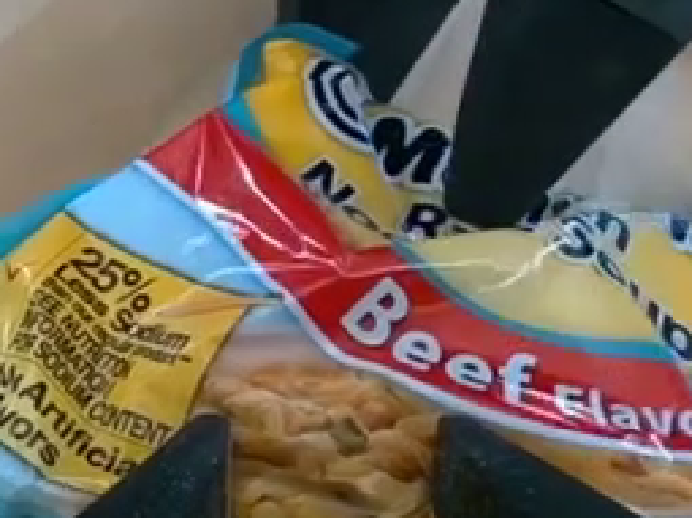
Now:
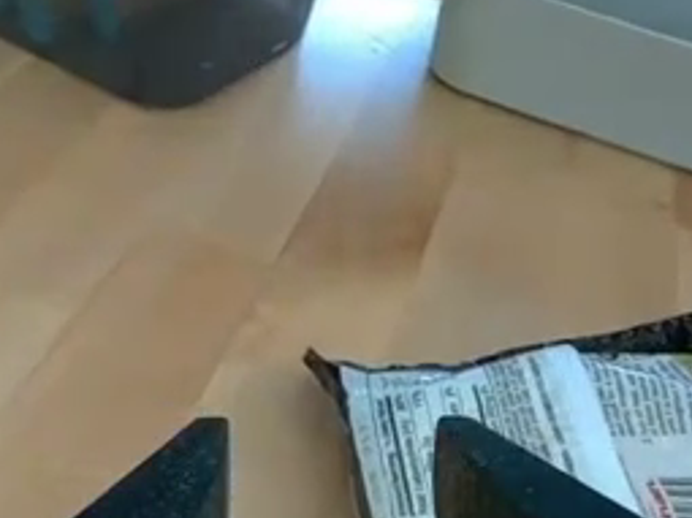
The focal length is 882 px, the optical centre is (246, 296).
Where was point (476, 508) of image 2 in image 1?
on the gripper
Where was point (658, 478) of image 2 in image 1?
out of view
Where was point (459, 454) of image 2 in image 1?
on the gripper
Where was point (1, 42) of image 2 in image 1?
out of view
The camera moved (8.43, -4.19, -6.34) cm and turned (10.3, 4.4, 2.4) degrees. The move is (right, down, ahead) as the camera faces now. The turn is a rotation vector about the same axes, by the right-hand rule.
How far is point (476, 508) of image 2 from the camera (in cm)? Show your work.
In image 1: it moves with the camera, so can't triangulate
Estimated depth ≈ 8.9 cm
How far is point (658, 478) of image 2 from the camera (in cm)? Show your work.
In image 1: out of view, so can't triangulate
Estimated depth ≈ 21.4 cm
